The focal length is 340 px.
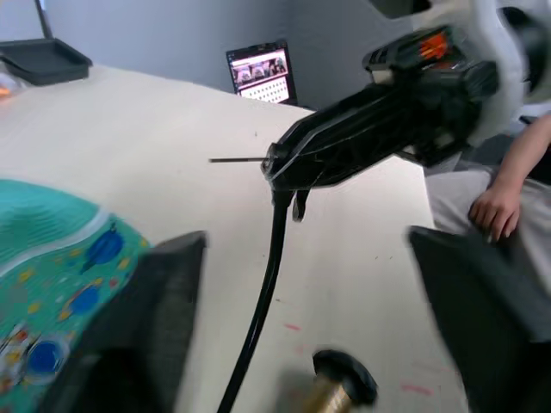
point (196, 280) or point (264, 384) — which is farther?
point (264, 384)

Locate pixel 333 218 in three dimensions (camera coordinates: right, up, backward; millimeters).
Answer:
(70, -16, -408)

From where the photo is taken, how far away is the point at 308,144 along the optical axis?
0.129m

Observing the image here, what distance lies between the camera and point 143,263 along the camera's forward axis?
0.077 meters

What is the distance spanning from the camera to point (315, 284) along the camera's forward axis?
0.324 m

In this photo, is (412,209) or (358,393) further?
(412,209)

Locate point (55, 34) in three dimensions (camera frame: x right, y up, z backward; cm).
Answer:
(-54.6, 42.6, -83.5)

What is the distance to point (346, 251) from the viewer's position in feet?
1.196

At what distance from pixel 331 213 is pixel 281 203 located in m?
0.281

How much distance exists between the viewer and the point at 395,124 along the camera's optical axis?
139mm

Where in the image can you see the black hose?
(263, 301)

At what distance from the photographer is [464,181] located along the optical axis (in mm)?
958

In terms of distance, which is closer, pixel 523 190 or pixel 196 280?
pixel 196 280

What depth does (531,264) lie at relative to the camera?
2.556ft

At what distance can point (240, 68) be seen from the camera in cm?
99.5

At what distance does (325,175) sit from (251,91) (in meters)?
0.971

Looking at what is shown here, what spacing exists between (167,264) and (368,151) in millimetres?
95

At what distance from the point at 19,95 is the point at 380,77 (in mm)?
743
